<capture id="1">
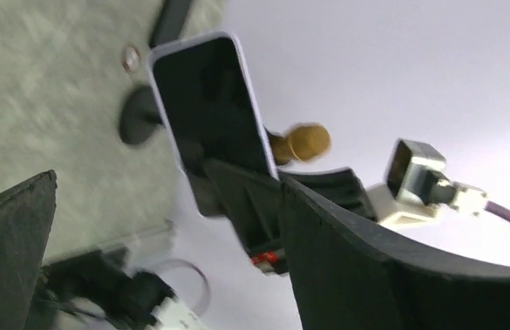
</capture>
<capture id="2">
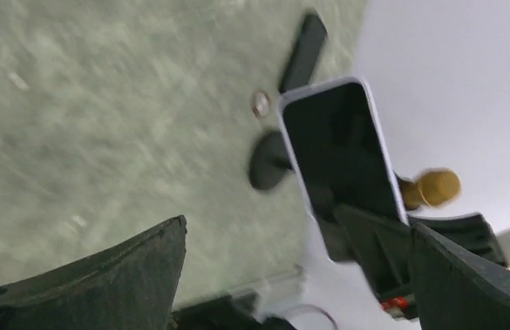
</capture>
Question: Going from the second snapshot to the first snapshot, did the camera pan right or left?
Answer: right

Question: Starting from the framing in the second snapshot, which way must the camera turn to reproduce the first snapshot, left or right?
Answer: right

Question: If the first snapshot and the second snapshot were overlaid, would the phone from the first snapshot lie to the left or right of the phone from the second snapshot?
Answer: left

